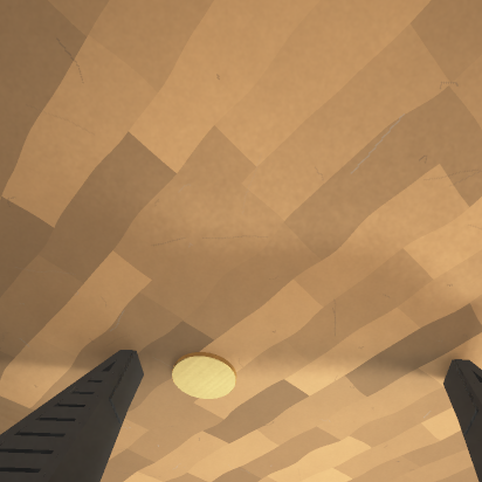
Fingertips to the coin: how far? Reply in plain English.
The Euclidean distance from the gripper fingertips to the coin is 2.7 cm.
